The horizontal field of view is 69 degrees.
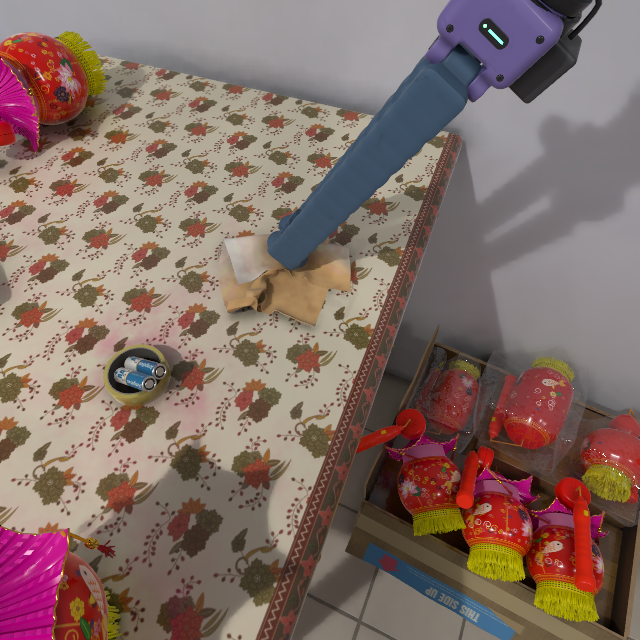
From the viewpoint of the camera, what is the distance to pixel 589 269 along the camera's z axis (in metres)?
0.771

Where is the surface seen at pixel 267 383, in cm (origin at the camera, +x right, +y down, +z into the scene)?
(-5.0, 6.0, 44.1)

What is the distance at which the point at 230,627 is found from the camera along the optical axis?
0.332m

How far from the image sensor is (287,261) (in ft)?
1.613

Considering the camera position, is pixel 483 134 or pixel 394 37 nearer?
pixel 394 37

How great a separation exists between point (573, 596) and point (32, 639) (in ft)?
2.379

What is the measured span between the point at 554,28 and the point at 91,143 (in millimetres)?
607

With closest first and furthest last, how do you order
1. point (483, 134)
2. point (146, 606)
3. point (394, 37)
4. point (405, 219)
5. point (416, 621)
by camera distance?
1. point (146, 606)
2. point (405, 219)
3. point (394, 37)
4. point (483, 134)
5. point (416, 621)

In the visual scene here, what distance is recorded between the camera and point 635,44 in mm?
520

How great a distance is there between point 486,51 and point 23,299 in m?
0.488

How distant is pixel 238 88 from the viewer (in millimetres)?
731

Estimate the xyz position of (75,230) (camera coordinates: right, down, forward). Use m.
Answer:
(-0.291, -0.106, 0.553)

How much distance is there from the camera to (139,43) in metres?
0.798

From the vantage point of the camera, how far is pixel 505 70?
265mm

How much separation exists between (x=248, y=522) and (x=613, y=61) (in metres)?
0.632

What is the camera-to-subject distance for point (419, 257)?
1.784 feet

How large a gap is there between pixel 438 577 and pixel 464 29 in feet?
2.683

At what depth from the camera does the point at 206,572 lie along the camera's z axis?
351 millimetres

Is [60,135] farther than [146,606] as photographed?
Yes

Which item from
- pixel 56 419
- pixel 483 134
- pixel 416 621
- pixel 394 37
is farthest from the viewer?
pixel 416 621

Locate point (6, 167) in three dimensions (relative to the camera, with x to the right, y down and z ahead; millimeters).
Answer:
(-416, -203, 618)

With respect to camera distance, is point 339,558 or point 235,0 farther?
point 339,558

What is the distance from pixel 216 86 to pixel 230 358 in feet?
1.632
